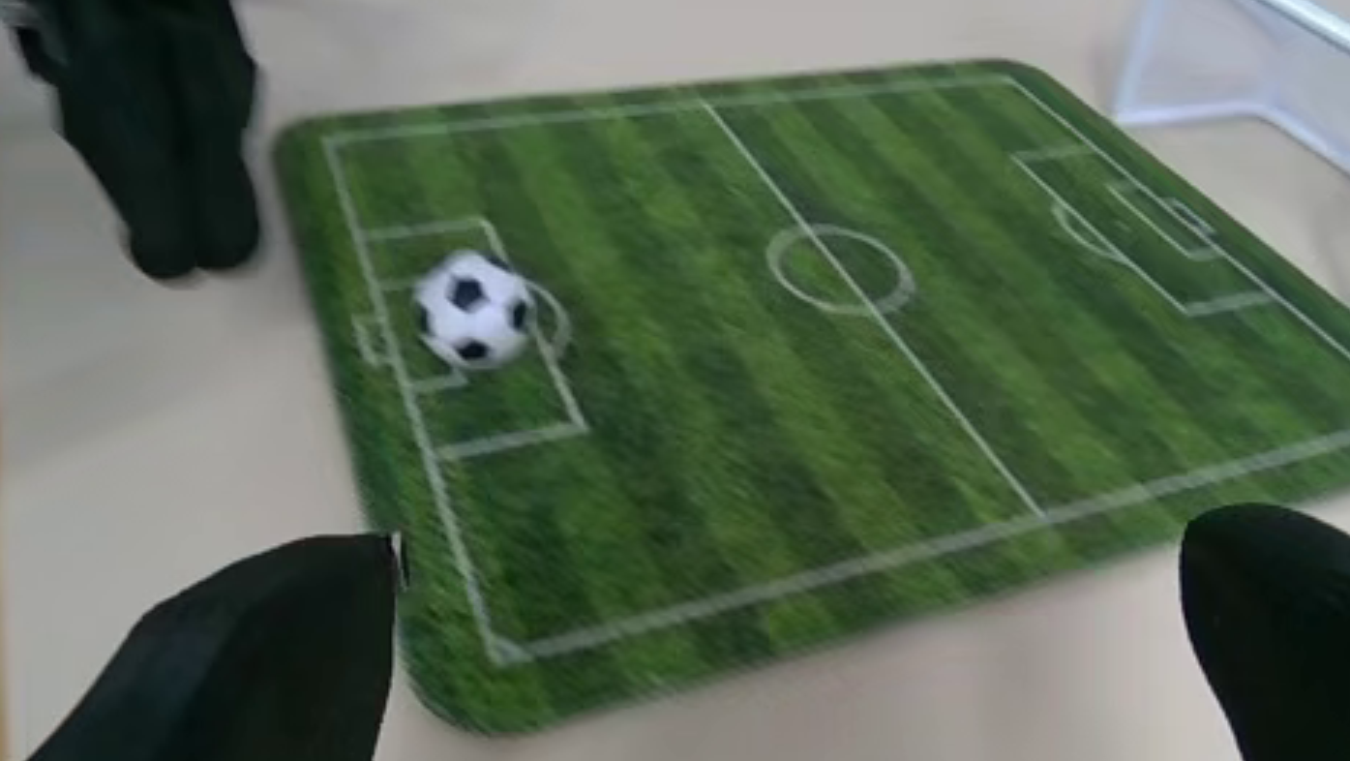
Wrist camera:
**Question:** What's the distance to the ball from the camera position? Measure in mm. Number only.
**Answer:** 227

**Question:** Looking at the ball, how wide is it? Measure in mm. Number only.
**Answer:** 22

